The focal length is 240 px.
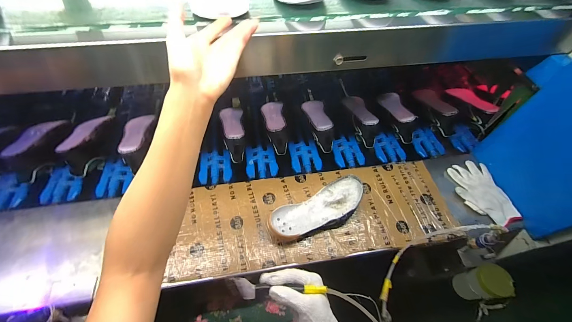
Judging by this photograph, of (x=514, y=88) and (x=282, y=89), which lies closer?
(x=514, y=88)

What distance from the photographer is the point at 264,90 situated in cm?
93.4

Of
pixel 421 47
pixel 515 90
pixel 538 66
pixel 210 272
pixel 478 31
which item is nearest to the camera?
pixel 210 272

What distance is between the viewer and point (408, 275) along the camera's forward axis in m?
1.08

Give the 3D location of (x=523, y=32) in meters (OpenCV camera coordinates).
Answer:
(0.598, -0.322, 0.609)

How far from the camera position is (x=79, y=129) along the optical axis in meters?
0.71

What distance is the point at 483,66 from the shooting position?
746mm

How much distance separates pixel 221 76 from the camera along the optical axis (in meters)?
0.33

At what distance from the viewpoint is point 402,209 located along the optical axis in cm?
63.4

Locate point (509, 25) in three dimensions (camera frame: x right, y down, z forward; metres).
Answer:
(0.594, -0.359, 0.644)

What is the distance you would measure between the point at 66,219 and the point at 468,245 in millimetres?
994

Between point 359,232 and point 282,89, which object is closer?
point 359,232

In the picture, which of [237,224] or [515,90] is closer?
[237,224]

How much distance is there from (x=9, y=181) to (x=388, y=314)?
1.03 m

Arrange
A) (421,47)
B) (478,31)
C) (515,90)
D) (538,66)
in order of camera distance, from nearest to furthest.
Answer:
(538,66) → (515,90) → (478,31) → (421,47)

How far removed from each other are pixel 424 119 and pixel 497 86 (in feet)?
0.67

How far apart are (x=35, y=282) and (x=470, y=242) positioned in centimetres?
100.2

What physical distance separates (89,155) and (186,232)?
1.205ft

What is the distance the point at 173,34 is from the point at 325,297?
44.5 centimetres

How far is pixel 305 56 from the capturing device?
105.2 cm

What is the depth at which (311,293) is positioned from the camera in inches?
15.83

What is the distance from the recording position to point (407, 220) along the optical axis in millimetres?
619

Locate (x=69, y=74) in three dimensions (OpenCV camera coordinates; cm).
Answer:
(-77.8, -31.2, 87.1)
